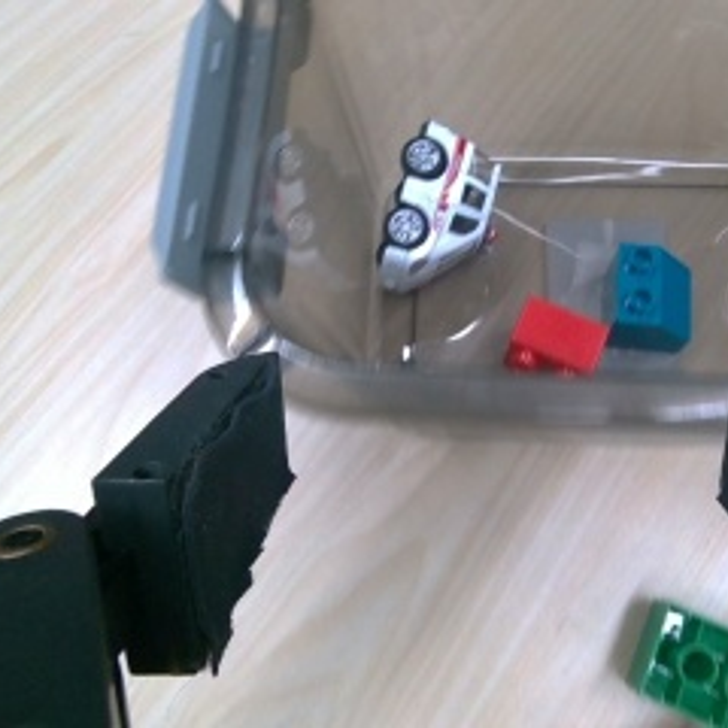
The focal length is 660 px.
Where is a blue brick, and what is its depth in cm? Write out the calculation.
Location: (647, 280)
Edges: (647, 244), (647, 347)
Size in pixels = 347 - 244 = 103 px
Physical size ≈ 4.0 cm
Distance = focal length · physical size / size in pixels = 660 · 4.0 / 103 = 25.6 cm
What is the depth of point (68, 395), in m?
0.27
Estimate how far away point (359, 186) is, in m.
0.26
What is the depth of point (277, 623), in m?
0.24
